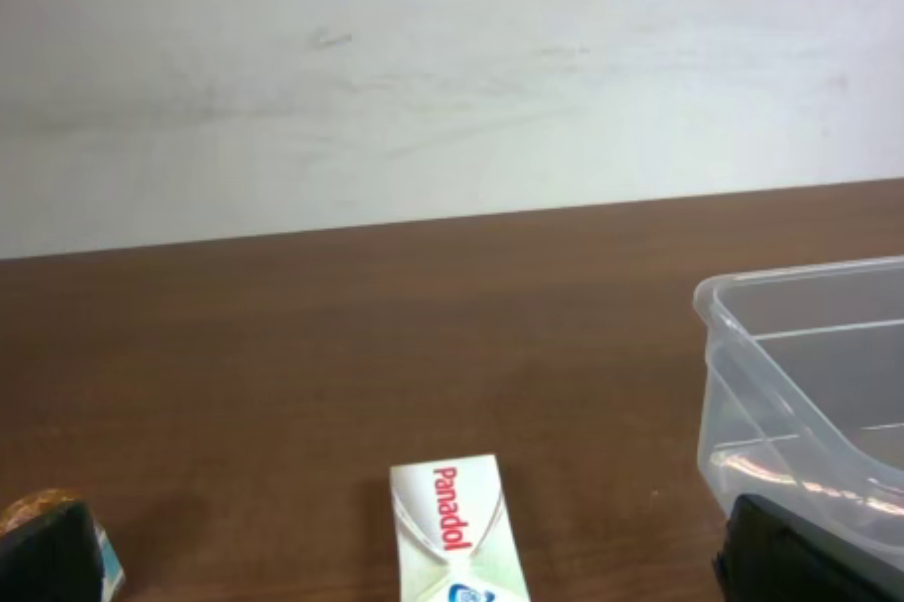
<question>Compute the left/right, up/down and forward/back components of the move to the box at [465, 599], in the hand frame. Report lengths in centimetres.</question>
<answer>Right by 1.9 cm, then down by 13.0 cm, then forward by 9.6 cm.</answer>
